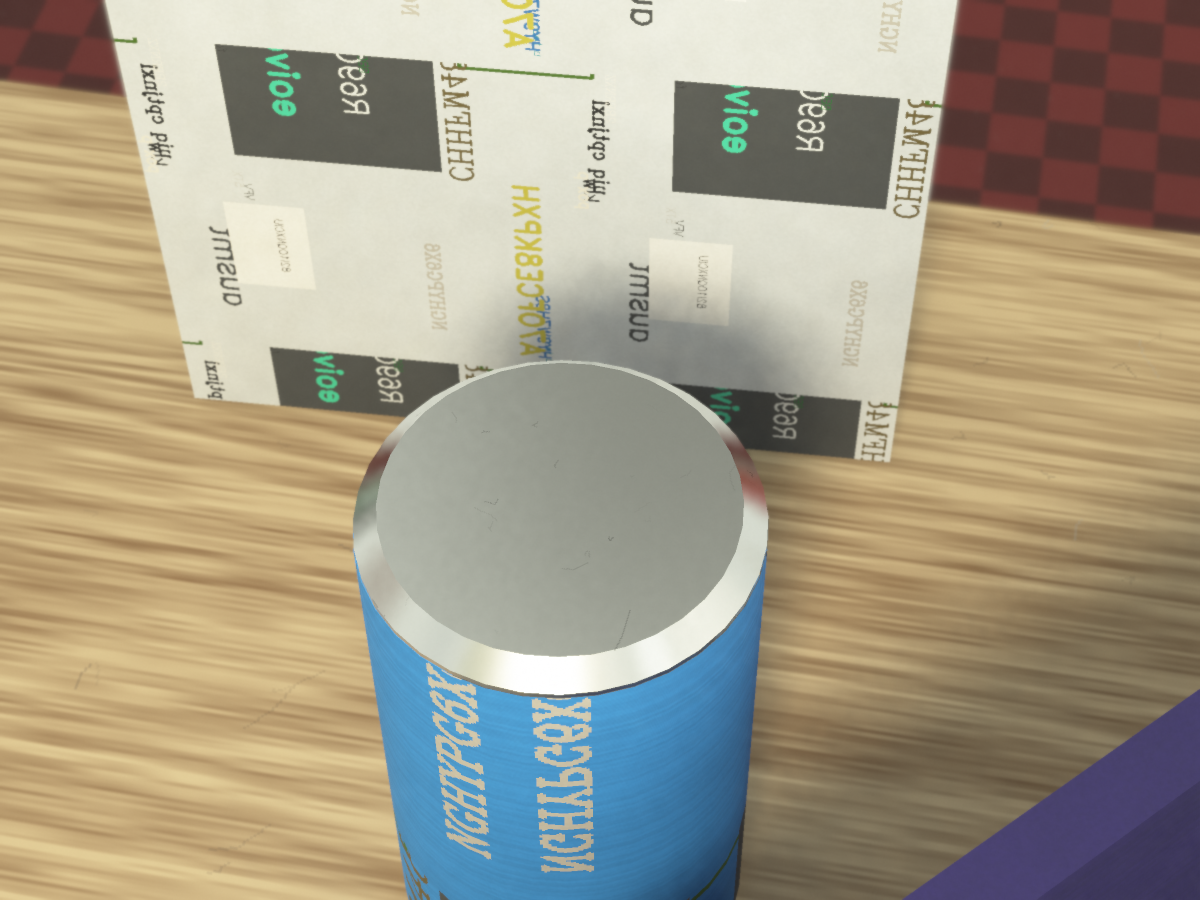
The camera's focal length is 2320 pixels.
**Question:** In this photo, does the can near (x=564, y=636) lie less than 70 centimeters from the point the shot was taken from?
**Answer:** Yes.

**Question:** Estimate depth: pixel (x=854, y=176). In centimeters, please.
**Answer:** 46 centimeters.

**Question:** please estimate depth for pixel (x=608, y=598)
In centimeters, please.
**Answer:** 35 centimeters.

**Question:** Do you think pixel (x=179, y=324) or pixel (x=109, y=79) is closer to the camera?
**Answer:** Pixel (x=179, y=324).

